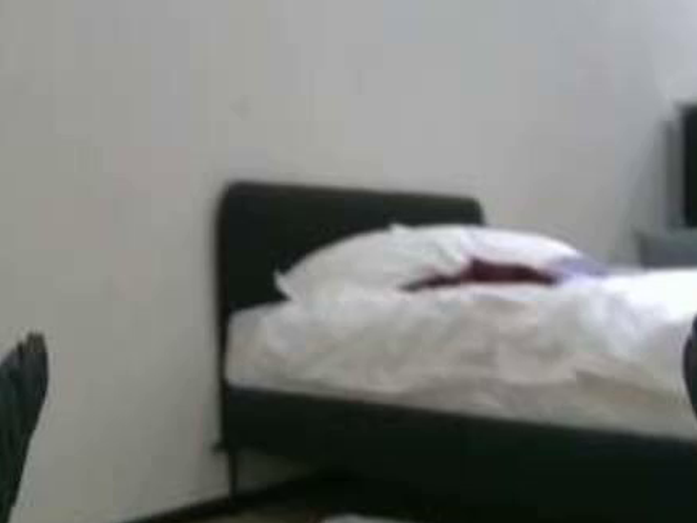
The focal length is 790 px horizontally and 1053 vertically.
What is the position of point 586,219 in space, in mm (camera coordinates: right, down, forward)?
(1282, -161, 4355)

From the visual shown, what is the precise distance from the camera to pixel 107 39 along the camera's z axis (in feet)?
7.685

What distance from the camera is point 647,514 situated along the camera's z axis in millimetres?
1585

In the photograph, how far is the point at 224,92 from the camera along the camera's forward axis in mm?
2647

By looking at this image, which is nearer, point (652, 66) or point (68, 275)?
point (68, 275)

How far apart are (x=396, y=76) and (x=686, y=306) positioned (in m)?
1.885

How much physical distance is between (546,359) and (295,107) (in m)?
1.421

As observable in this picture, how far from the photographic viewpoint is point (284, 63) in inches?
111.61

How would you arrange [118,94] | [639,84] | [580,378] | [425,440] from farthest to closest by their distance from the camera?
1. [639,84]
2. [118,94]
3. [425,440]
4. [580,378]

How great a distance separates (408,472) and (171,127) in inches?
43.94

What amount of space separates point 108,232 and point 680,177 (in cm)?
403.3

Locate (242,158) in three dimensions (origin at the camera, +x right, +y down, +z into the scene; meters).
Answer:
(-0.365, -0.258, 2.682)

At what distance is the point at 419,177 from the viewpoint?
3340 mm

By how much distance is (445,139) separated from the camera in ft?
11.389

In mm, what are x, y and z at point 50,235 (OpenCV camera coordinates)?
(-844, -54, 2184)

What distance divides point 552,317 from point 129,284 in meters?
1.270

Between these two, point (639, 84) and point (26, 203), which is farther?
point (639, 84)

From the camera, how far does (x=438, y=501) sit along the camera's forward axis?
6.805 feet

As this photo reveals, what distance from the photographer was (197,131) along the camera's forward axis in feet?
8.395

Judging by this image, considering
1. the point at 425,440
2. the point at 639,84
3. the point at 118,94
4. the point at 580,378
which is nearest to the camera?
the point at 580,378

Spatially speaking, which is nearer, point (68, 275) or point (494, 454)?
point (494, 454)

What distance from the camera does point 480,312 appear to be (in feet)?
6.198

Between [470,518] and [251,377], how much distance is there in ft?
2.618
